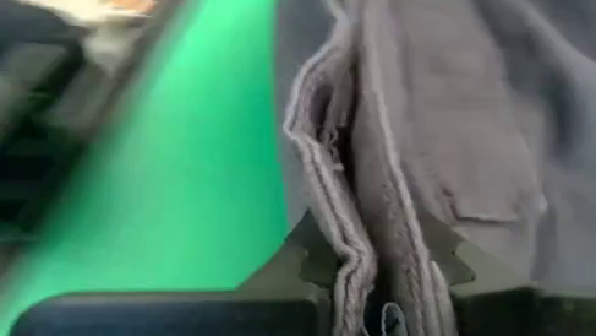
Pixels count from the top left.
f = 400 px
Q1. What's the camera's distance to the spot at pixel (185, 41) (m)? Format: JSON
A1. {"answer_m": 0.209}

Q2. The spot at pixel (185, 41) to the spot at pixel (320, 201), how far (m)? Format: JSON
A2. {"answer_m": 0.160}

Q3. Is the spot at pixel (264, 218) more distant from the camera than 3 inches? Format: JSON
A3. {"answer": true}

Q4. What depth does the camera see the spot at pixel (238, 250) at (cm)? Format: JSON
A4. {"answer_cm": 16.4}

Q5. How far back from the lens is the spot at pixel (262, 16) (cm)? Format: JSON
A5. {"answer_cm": 22.1}

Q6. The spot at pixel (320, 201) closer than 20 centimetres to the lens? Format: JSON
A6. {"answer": true}

